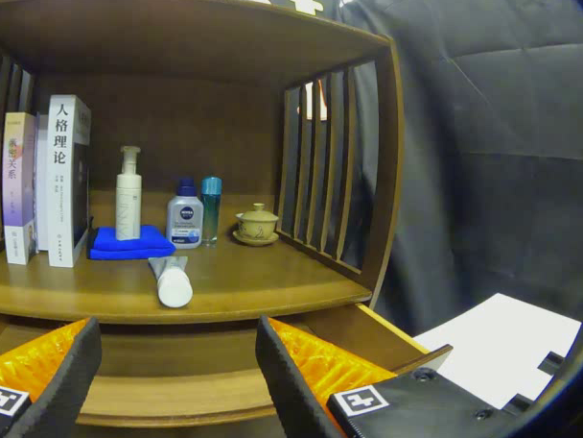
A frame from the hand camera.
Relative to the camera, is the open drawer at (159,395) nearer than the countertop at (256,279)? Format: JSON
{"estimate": true}
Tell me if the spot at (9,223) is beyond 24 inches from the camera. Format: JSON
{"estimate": false}
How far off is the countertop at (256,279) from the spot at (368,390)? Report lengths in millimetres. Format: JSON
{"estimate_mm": 356}
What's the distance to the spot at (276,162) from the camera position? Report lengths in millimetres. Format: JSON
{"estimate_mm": 707}
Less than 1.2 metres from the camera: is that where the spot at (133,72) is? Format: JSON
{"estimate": true}
